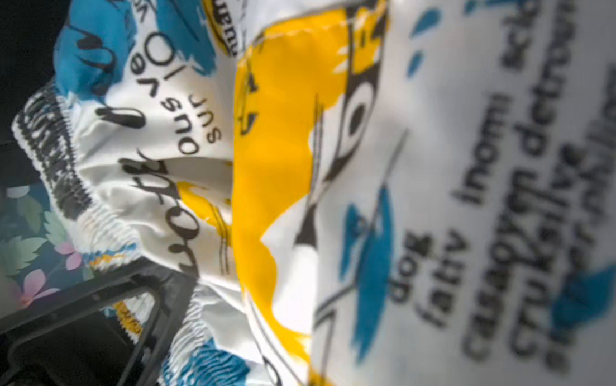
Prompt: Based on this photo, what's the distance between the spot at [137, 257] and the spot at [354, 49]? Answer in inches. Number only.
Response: 4.8

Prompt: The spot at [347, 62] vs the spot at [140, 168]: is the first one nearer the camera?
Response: Yes.

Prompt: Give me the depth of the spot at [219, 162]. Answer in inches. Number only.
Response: 5.5

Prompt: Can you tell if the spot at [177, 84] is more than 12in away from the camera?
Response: No.

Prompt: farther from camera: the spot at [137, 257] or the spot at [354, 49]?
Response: spot at [137, 257]

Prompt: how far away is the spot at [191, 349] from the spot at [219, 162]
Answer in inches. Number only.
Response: 2.7

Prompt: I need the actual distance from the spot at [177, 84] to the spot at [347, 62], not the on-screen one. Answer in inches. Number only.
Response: 3.5

